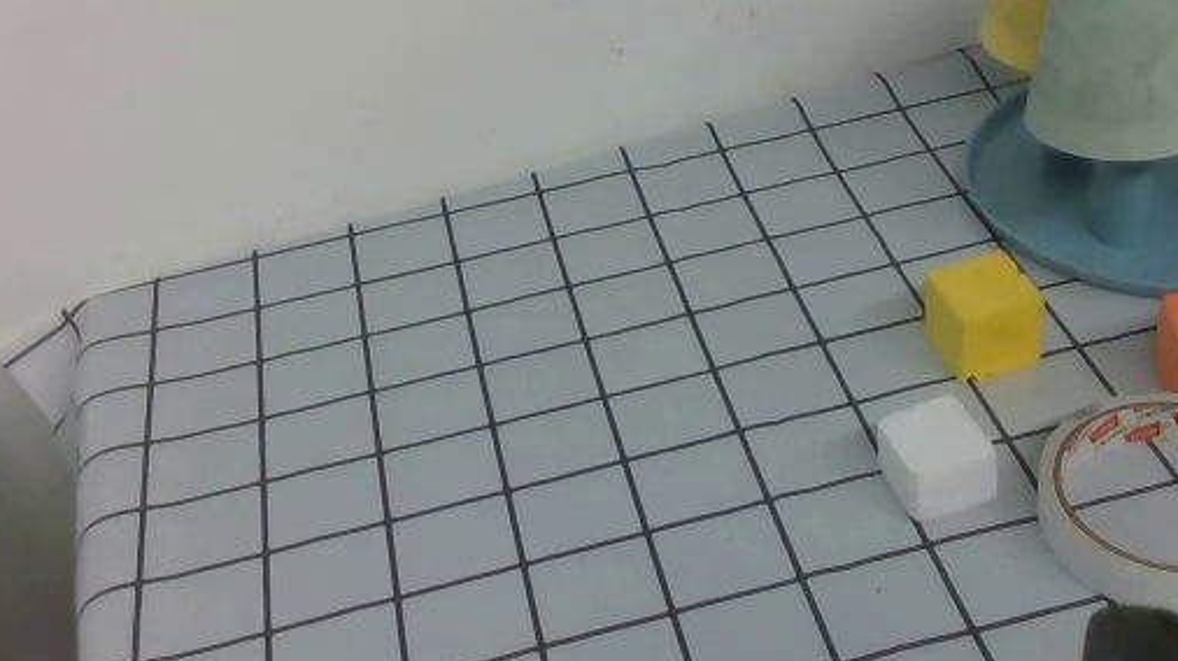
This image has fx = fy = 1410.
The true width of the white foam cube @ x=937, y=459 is 4 centimeters.
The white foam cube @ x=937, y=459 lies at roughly 50 centimeters from the camera.
